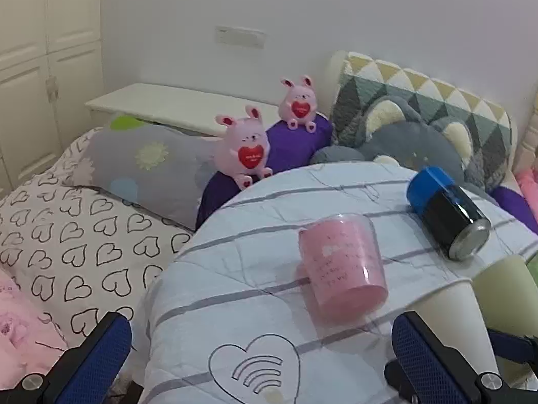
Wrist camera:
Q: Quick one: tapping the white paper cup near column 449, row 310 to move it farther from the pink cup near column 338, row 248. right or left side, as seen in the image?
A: left
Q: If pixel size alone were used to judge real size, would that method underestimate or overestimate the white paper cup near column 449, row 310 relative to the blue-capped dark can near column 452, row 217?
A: overestimate
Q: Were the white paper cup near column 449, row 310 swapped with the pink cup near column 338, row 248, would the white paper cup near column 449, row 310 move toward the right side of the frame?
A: no
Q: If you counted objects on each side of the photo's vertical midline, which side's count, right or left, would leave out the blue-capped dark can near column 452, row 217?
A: left
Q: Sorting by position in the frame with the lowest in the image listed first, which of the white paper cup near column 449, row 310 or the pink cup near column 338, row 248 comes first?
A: the white paper cup
